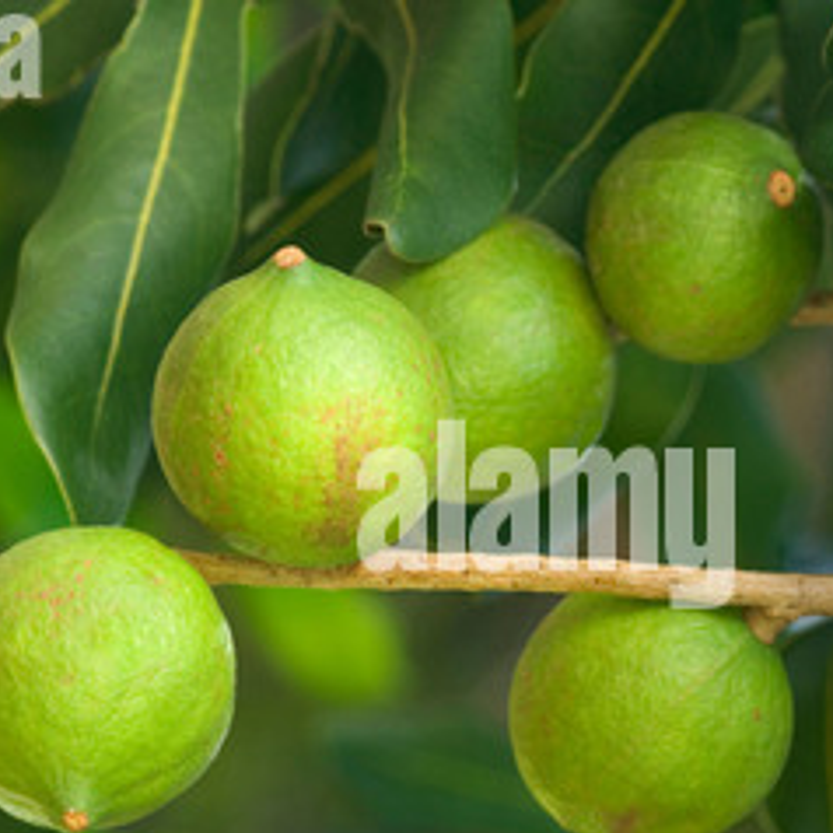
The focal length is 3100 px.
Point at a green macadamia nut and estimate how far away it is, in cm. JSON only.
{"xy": [295, 411], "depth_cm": 32.2}
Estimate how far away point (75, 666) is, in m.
0.317
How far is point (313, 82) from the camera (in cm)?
41.5
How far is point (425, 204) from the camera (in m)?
0.350
